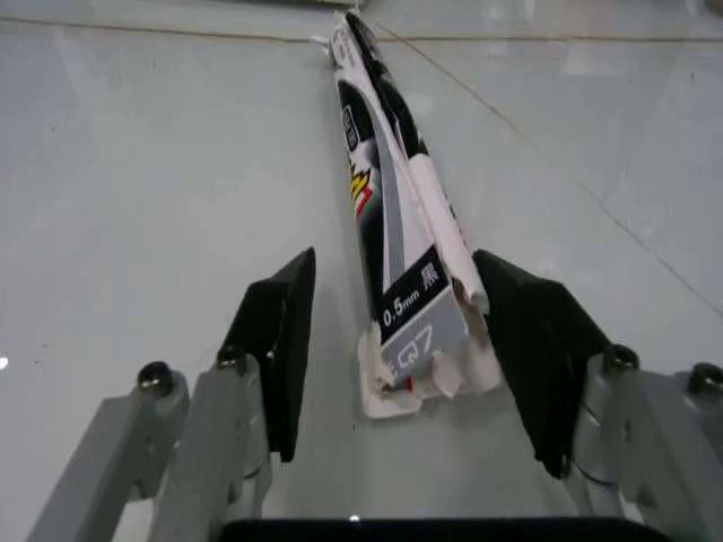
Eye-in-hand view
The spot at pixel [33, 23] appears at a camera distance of 304 mm.
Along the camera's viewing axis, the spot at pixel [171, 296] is 131 mm out.
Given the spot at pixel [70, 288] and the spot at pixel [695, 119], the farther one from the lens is the spot at pixel [695, 119].
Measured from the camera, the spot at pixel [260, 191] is 164 mm away.
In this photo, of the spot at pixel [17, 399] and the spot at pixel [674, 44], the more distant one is the spot at pixel [674, 44].
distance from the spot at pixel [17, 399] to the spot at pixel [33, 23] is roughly 317 mm
